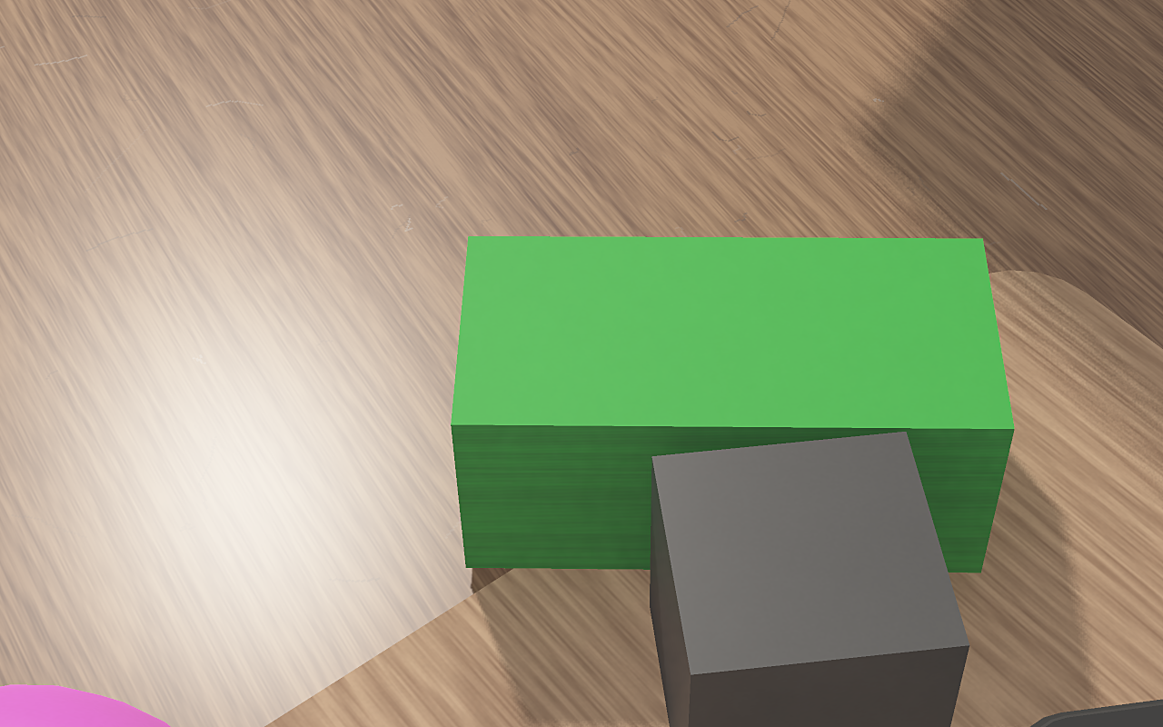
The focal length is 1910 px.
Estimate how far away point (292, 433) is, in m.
0.358
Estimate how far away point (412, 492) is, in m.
0.348
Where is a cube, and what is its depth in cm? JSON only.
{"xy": [801, 588], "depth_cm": 28.0}
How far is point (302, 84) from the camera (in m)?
0.427
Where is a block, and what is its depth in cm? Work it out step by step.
Pixel: (712, 375)
Edge pixels: (453, 402), (1009, 405)
Span in the image = √((1009 - 453)² + (405 - 402)²) = 556 px
Physical span ≈ 8.9 cm
Distance from the camera = focal length · physical span / span in the image = 1910 · 8.9 / 556 = 30.6 cm
